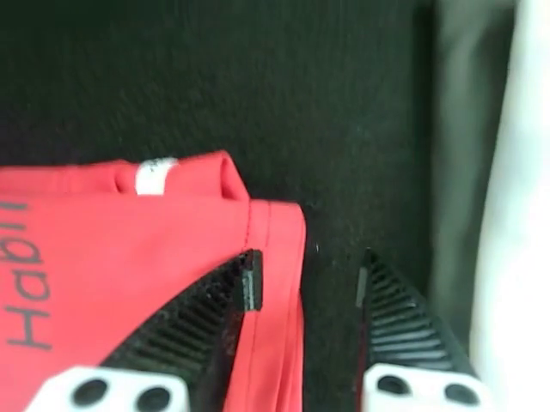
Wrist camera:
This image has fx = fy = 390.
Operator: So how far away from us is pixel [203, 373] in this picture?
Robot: Approx. 0.081 meters
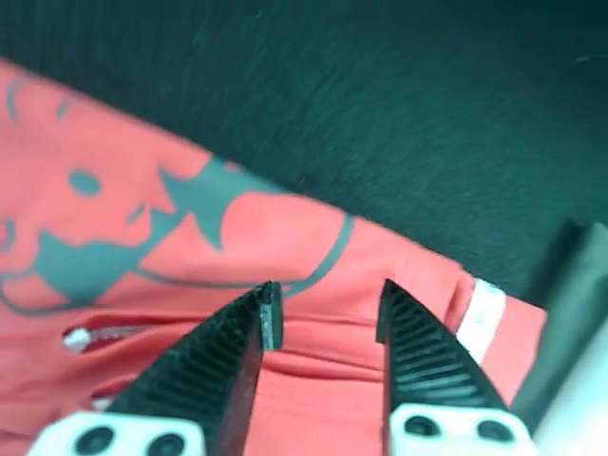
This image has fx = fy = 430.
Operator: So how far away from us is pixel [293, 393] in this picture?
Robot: Approx. 0.156 meters
